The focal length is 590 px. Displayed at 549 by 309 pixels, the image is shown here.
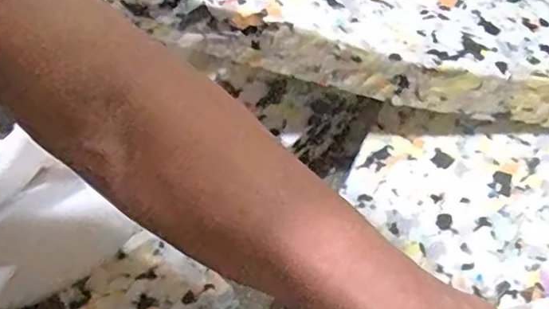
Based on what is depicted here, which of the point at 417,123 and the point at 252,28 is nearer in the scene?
the point at 252,28

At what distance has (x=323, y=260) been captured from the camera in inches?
10.44

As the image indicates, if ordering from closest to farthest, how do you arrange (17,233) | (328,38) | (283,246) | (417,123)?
(283,246)
(328,38)
(417,123)
(17,233)

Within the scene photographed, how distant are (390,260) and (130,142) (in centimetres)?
13.4

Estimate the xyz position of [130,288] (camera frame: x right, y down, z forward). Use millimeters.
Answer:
(-99, 95, 450)

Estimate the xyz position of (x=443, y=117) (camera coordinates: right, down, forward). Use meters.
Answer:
(0.135, -0.030, 0.454)

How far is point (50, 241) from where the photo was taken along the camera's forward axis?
57.2 centimetres

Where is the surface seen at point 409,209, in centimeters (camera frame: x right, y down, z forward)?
(9.7, 3.9, 41.3)

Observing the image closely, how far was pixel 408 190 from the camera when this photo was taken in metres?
0.421

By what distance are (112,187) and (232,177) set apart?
0.063 metres

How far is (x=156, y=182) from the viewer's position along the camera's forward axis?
293mm

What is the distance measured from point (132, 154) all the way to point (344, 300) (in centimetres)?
12.0

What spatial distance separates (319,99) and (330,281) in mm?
265

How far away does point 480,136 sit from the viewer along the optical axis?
0.440 metres

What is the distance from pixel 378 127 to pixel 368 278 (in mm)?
225

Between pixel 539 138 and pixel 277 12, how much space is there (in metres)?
0.218

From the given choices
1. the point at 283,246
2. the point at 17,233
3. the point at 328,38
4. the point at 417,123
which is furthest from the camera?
the point at 17,233

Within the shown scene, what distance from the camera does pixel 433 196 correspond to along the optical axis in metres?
0.412

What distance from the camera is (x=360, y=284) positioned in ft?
0.853

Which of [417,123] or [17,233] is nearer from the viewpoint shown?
[417,123]

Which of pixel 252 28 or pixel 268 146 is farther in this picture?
pixel 252 28

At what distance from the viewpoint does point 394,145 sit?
0.454 m

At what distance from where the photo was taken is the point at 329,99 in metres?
0.506
